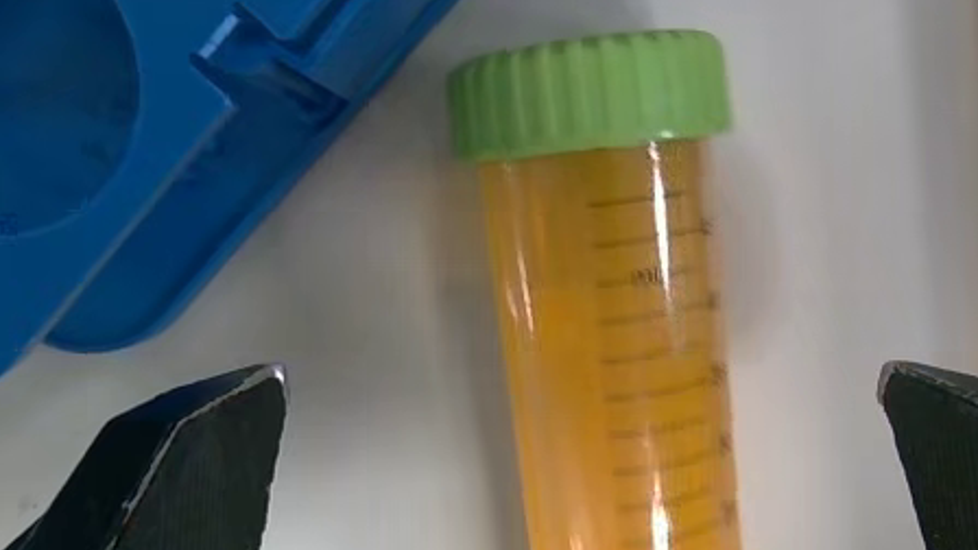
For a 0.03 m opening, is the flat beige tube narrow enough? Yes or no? No flat beige tube in view
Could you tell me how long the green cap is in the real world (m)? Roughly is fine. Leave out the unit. 0.03
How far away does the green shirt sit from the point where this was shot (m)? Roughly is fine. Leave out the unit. Not in this picture
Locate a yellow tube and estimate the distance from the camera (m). (627, 516), 0.11 m
